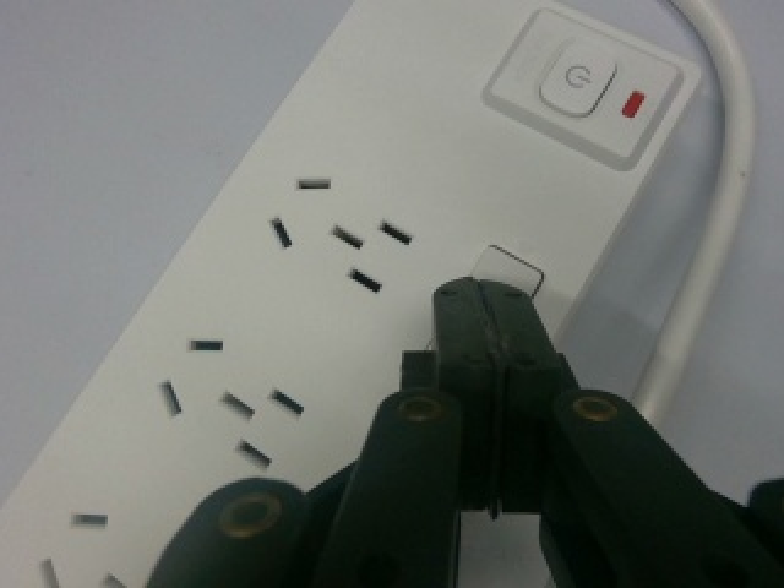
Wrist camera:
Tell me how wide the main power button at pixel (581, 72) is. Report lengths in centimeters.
~1.3 centimeters
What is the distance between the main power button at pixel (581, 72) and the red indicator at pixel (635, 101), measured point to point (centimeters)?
~1.4 centimeters
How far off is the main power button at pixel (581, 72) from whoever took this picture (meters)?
~0.123 meters
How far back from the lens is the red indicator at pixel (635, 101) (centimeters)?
~12.0 centimeters
